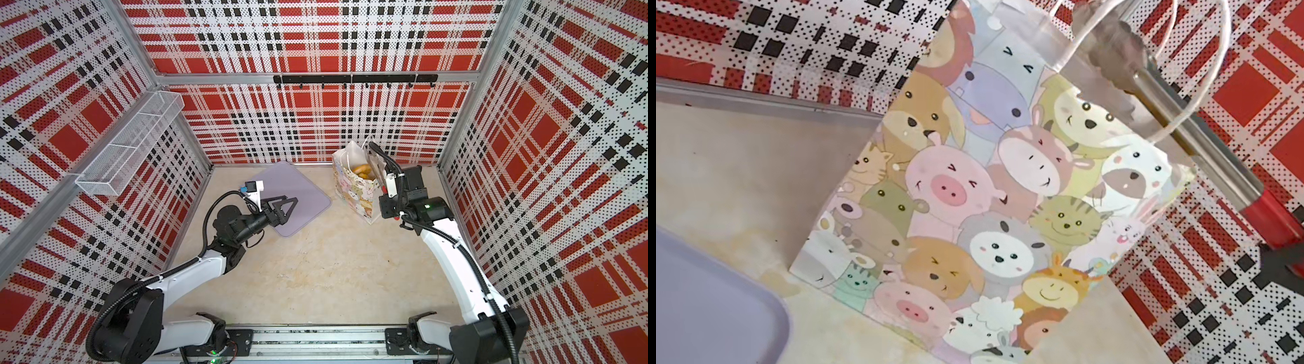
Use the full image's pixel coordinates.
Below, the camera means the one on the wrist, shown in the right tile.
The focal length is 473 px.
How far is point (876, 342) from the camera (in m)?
0.395
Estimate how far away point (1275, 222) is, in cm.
33.4
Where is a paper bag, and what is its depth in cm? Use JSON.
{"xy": [984, 197], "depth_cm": 34.5}
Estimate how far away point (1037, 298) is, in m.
0.393
